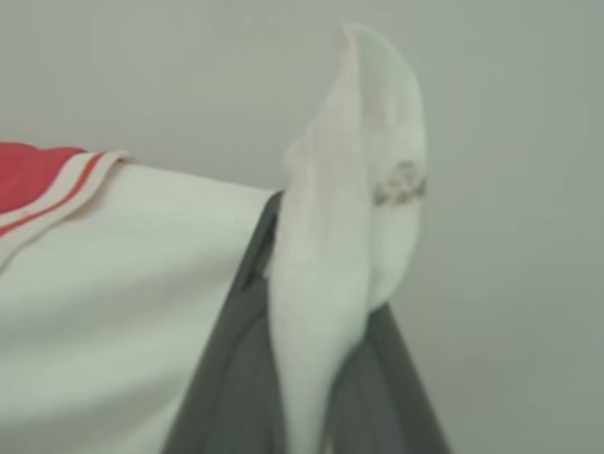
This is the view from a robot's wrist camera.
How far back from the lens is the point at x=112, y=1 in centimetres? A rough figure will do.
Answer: 28
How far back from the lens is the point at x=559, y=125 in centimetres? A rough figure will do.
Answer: 30
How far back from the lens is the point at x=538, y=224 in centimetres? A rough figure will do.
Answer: 32
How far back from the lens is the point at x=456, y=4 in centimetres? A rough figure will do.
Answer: 28
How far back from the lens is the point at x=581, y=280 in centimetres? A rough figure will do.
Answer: 33
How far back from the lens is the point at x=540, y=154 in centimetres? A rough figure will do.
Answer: 31
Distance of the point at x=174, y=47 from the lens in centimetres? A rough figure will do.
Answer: 29
